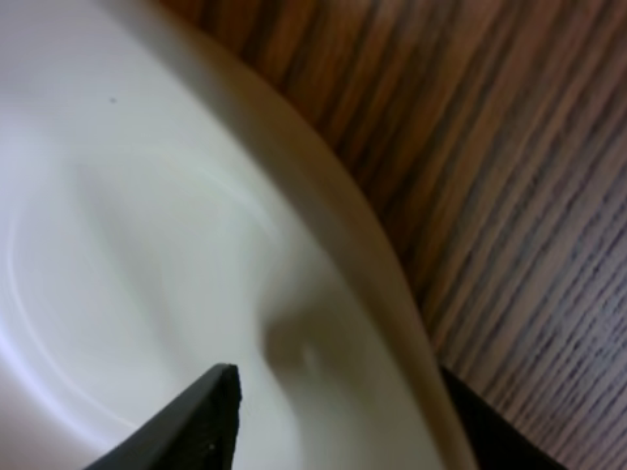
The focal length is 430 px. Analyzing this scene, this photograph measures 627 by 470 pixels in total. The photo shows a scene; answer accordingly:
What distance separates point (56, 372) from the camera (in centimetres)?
12.7

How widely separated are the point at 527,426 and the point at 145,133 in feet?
0.37

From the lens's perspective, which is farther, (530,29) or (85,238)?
(85,238)

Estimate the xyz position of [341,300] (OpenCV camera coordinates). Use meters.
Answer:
(0.006, 0.014, 0.093)

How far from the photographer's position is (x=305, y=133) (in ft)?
0.30

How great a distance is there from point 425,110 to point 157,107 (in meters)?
0.06

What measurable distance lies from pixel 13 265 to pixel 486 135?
0.399 ft

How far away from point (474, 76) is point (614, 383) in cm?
7.6

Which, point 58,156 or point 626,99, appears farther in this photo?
point 58,156

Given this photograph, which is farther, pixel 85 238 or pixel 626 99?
pixel 85 238

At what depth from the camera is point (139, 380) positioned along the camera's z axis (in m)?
0.12

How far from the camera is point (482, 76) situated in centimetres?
8.1

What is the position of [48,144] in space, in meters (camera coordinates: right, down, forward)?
(-0.060, -0.021, 0.096)

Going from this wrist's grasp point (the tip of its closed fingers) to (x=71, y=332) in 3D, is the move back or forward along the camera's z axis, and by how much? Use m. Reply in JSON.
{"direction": "forward", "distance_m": 0.024}

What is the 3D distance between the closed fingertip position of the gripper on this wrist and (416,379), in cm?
2.1

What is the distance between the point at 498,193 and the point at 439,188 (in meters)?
0.01

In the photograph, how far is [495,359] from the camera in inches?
3.92

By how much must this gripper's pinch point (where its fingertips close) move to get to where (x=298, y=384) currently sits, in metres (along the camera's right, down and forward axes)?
(-0.006, 0.002, 0.008)

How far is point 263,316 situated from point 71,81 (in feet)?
0.21

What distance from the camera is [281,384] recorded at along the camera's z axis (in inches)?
4.09

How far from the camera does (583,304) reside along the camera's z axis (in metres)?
0.09

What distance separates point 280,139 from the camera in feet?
0.29

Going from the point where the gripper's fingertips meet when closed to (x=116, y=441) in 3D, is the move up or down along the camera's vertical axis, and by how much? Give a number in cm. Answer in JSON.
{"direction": "down", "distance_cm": 3.0}

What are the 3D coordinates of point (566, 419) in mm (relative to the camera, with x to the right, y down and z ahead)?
(61, 45, 100)

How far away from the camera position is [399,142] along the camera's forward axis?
8.9 centimetres
